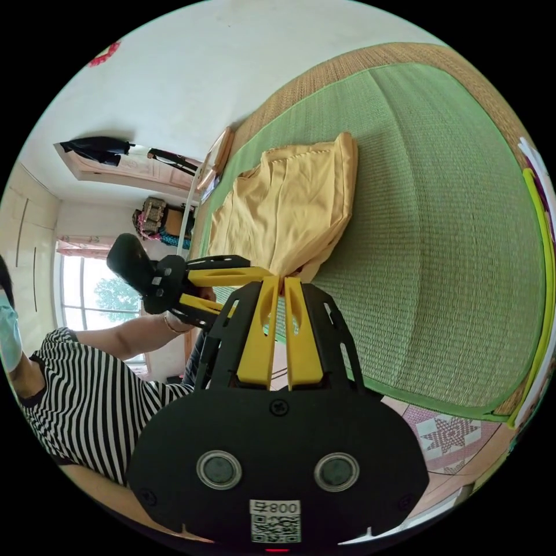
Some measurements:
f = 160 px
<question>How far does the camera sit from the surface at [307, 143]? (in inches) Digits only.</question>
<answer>15.7</answer>
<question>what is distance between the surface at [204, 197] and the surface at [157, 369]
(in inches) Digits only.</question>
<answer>189.1</answer>
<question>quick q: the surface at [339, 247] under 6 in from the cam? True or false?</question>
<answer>false</answer>
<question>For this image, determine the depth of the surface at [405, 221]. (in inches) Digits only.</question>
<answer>8.7</answer>
